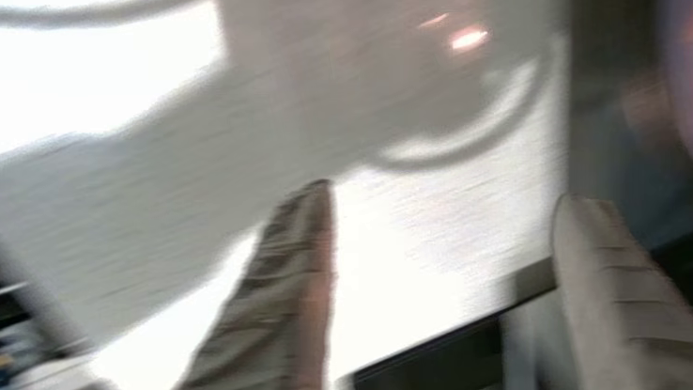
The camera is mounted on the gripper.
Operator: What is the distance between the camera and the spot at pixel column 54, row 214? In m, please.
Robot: 0.241m.
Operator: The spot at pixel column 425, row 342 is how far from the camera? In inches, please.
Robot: 13.9in.
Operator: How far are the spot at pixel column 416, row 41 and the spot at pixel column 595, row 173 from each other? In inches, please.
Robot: 5.2in.
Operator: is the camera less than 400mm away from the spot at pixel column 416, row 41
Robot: Yes.
